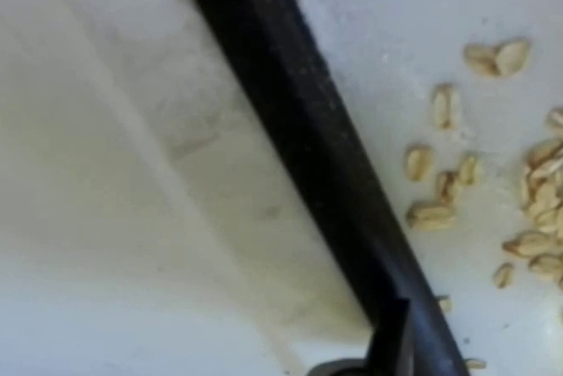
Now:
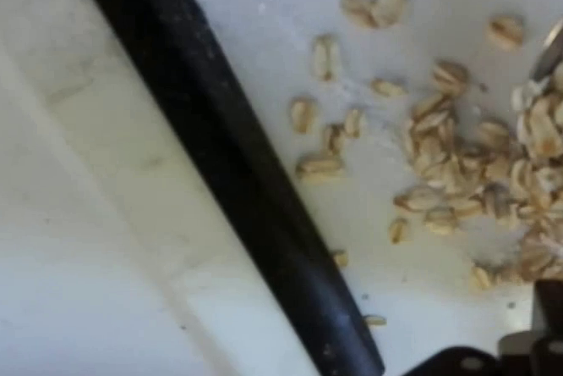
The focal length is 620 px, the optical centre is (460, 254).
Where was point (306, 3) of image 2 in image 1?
[429, 54]
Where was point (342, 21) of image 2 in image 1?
[464, 70]
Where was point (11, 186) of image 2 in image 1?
[130, 235]
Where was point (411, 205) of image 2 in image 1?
[520, 250]
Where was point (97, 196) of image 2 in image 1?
[212, 244]
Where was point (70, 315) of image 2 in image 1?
[177, 359]
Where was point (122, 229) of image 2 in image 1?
[234, 275]
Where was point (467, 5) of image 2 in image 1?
out of view
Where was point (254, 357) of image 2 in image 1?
out of view
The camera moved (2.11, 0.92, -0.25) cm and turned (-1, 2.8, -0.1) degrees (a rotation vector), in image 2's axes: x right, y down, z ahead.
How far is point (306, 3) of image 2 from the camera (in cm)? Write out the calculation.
Same point in image 1: (429, 54)
Lens distortion: small
With the camera's turn undone = (429, 54) rotated by (1, -2.8, 0.1) degrees = (399, 41)
Parallax in x = 399 - 306 = 93 px
Pixels from centre = 399 - 460 = -61 px
Depth = (focal length × move right - pixels from centre × move ahead) / parallax = (620 × 2.11 - (-61) × (-0.25)) / 93 = (1308.2 - 15.25) / 93 = 1292.95 / 93 = 13.9 cm
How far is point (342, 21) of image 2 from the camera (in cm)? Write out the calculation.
Same point in image 1: (464, 70)
Lens distortion: small
With the camera's turn undone = (464, 70) rotated by (1, -2.8, 0.1) degrees = (434, 58)
Parallax in x = 434 - 342 = 92 px
Pixels from centre = 434 - 460 = -26 px
Depth = (focal length × move right - pixels from centre × move ahead) / parallax = (620 × 2.11 - (-26) × (-0.25)) / 92 = (1308.2 - 6.5) / 92 = 1301.7 / 92 = 14.1 cm
